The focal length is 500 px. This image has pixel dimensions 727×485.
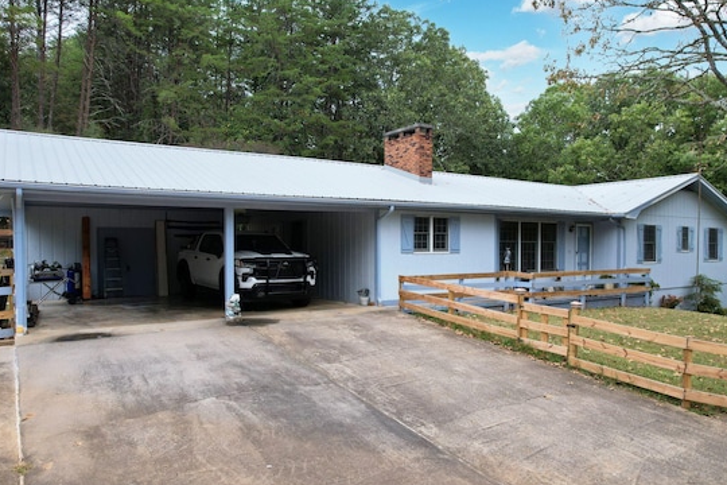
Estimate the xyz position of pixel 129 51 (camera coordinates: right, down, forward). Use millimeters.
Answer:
(-12860, -10491, 28358)

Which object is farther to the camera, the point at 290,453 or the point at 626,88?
the point at 626,88

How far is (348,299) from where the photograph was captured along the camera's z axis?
13.1m

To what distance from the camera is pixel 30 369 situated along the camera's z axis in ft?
21.2

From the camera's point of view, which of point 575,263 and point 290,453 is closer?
point 290,453

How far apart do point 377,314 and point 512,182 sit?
34.5 feet

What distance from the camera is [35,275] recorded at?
12.7 metres

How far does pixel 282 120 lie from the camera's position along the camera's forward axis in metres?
27.6

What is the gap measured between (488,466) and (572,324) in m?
3.62

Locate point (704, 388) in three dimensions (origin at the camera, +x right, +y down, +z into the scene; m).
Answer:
(4.44, 1.90, 6.26)

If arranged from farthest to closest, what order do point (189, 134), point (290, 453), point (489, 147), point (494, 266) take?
point (489, 147), point (189, 134), point (494, 266), point (290, 453)

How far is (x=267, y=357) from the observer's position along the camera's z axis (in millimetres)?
7240

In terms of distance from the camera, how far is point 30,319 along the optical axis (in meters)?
9.28

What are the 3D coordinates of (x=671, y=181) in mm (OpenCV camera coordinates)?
(11149, -2213, 17728)

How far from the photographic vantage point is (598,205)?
1688cm

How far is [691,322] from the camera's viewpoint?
41.0ft

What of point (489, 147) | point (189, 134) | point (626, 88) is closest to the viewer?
point (626, 88)

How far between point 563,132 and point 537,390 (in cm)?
2967

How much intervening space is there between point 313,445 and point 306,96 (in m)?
24.6

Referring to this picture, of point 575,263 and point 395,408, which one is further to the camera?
point 575,263

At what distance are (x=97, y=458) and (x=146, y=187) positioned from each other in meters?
5.83

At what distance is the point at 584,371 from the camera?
6716 millimetres

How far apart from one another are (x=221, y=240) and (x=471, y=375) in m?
7.54
